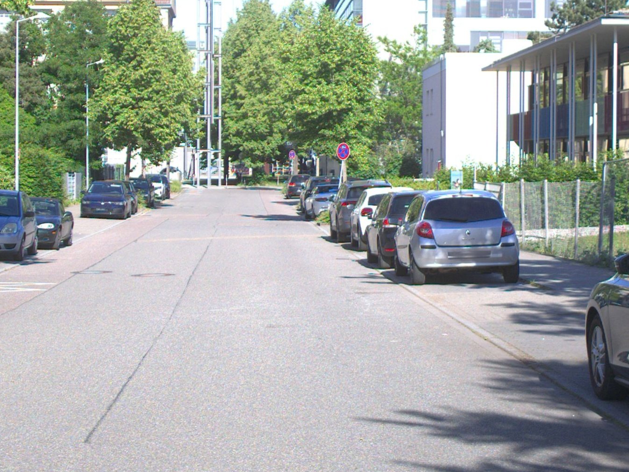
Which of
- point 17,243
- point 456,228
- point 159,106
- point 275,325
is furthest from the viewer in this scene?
point 159,106

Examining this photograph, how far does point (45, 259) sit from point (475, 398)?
22823 millimetres

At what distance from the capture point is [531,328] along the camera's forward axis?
57.8 ft

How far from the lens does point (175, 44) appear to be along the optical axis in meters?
73.1

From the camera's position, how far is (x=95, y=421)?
422 inches

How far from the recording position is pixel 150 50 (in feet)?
240

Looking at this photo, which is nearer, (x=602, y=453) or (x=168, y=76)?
(x=602, y=453)

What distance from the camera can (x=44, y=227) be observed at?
33.3 m

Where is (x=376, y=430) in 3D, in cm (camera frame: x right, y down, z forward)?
(40, 125, 1043)

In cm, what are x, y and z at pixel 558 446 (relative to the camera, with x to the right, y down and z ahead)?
(150, 129, 992)

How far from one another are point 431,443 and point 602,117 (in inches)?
2148

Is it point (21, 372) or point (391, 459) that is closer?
point (391, 459)

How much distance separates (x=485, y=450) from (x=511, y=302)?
463 inches

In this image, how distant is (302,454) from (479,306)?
38.0 ft

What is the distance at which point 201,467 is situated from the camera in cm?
892

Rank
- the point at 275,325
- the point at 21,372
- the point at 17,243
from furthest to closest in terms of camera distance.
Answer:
the point at 17,243 → the point at 275,325 → the point at 21,372

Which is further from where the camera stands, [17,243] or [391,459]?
[17,243]

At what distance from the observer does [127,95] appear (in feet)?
235

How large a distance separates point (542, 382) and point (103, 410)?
389 cm

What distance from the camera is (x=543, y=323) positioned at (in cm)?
1830

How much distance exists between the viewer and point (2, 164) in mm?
61952

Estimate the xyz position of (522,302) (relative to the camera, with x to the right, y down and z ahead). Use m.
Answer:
(2.73, 0.87, 21.20)

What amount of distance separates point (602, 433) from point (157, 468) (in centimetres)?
316
